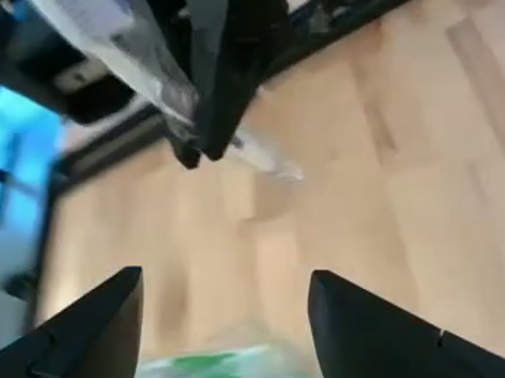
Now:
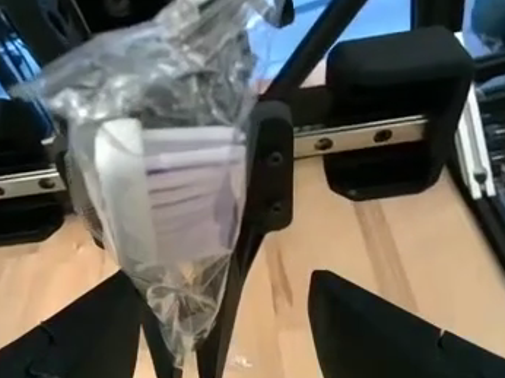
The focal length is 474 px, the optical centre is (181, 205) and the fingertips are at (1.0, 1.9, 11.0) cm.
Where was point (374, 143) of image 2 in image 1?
out of view
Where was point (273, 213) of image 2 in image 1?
[275, 34]
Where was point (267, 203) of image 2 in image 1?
[268, 25]
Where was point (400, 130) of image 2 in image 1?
out of view
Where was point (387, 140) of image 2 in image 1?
out of view
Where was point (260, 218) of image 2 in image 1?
[267, 39]
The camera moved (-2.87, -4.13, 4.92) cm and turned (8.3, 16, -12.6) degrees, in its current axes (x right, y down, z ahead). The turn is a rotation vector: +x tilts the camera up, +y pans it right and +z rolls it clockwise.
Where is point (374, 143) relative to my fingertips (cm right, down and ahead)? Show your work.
Match in image 1: out of view, so can't triangulate
Depth by eye ≈ 16.4 cm
Right of the camera = (x − centre x) × depth / focal length = (374 − 181) × 16.4 / 474 = 6.7 cm
Down from the camera = (y − centre y) × depth / focal length = (143 − 205) × 16.4 / 474 = -2.1 cm
From the fingertips = (right, down, depth) − fingertips = (6.7, -2.1, 16.4) − (1.0, 1.9, 11.0) = (5.7, -4.0, 5.4) cm
If I closed now, would that point be between the fingertips? no
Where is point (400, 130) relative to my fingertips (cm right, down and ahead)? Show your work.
Match in image 1: out of view, so can't triangulate
Depth by eye ≈ 16.1 cm
Right of the camera = (x − centre x) × depth / focal length = (400 − 181) × 16.1 / 474 = 7.4 cm
Down from the camera = (y − centre y) × depth / focal length = (130 − 205) × 16.1 / 474 = -2.5 cm
From the fingertips = (right, down, depth) − fingertips = (7.4, -2.5, 16.1) − (1.0, 1.9, 11.0) = (6.4, -4.4, 5.1) cm
If I closed now, would that point be between the fingertips? no
